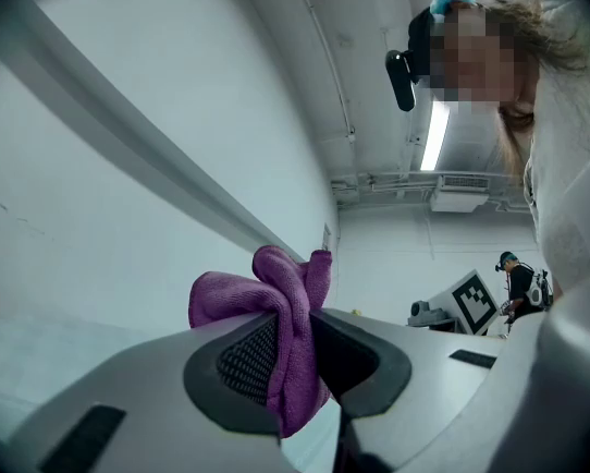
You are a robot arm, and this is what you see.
Which is nearer to us in this shot, the point at <326, 193> or the point at <240, 231>? point at <240, 231>
Find the real distance, not the image one, between the point at <369, 142> and the cloth located at <283, 325>. (in metres) Leave out the unit. 2.61
What distance is the cloth located at <283, 325> from the camera at? (in metres) Leave out the unit. 0.10
Need the camera-distance difference: the point at <369, 142> minus the point at <274, 255>. (in metres) Leave out the unit. 1.91
Along the viewing direction, how far away is the point at <386, 111>? (in metres) Leave out the unit. 1.58
Estimate the camera's range to the point at <378, 295>. (in metres) Leave out the unit. 2.41
How far back from the lens is the point at <404, 197>? (in metres) Leave out the unit. 2.81
